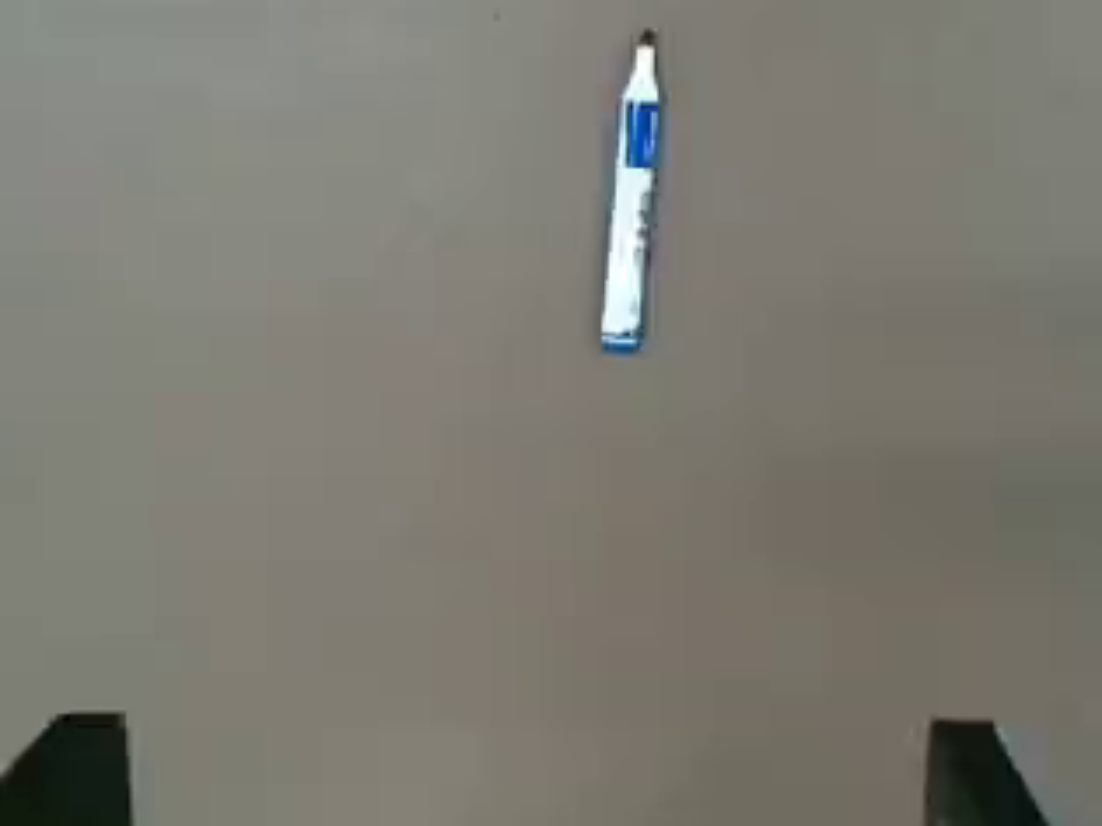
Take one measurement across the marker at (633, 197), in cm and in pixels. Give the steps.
True span ≈ 13.8 cm
Endpoints: (620, 352), (647, 32)
Apparent span = √((647 - 620)² + (352 - 32)²) = 321 px
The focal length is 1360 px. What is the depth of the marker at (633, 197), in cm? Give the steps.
Distance from the camera = focal length · true span / apparent span = 1360 · 13.8 / 321 = 58.5 cm
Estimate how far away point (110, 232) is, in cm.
60.0
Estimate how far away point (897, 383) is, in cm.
59.1
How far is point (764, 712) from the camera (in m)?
0.611
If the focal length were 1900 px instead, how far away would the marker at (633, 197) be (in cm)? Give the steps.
Distance from the camera = focal length · true span / apparent span = 1900 · 13.8 / 321 = 81.7 cm
